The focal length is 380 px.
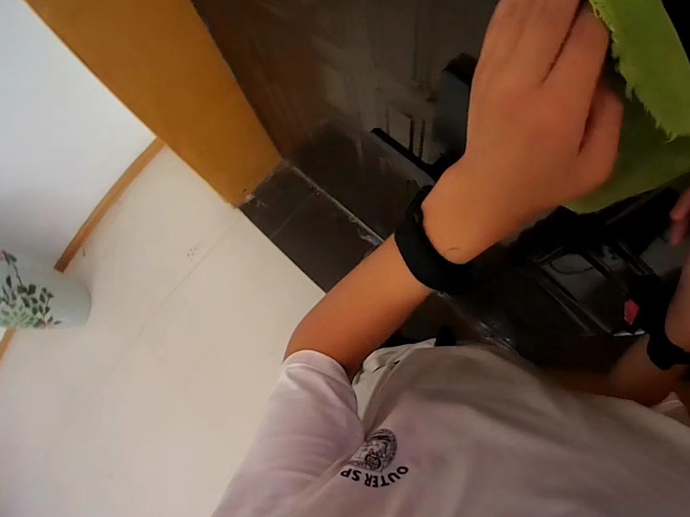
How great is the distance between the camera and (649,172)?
19.7cm

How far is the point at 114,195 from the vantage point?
202.0 cm

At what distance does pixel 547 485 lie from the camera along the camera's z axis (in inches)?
6.97

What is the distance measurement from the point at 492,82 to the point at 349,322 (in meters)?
0.207

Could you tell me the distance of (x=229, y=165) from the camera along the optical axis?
4.933 feet

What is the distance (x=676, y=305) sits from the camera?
22.5cm

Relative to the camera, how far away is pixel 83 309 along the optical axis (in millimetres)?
1780

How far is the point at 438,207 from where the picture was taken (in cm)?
23.8

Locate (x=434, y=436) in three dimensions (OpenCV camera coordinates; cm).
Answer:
(6.5, 13.5, 25.7)

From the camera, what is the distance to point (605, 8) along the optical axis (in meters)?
0.105

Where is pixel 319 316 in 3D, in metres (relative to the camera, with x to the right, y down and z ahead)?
(-0.023, 0.051, 0.334)

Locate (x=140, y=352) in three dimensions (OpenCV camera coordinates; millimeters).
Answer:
(-1136, 541, 1862)

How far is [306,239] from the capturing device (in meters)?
1.724

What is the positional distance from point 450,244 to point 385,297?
0.235 feet
